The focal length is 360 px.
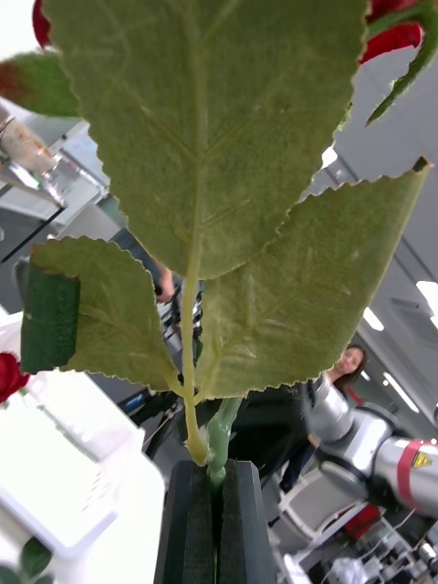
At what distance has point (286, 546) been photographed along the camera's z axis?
132.91 inches

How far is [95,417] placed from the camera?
0.761 metres

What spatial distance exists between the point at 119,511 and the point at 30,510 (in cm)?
12.4

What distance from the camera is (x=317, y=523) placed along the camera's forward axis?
115.40 inches

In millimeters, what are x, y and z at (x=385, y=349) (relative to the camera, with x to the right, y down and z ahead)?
(2383, 805, 5039)

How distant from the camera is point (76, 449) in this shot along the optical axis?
2.387 feet

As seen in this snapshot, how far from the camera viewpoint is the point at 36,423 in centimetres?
68.7

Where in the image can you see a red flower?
[394,29]

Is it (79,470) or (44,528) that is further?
(79,470)

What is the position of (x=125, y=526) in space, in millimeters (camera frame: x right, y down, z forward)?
(-182, 468, 704)

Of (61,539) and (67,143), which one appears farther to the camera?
(67,143)

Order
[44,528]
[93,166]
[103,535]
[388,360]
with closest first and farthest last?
1. [44,528]
2. [103,535]
3. [93,166]
4. [388,360]

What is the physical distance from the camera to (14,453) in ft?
1.944

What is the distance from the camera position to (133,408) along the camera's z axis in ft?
4.151

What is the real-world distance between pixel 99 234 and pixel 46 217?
2.995m

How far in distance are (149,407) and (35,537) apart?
71.7 cm

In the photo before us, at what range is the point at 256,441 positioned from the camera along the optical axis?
2.038 meters

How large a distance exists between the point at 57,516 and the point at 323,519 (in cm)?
303.4
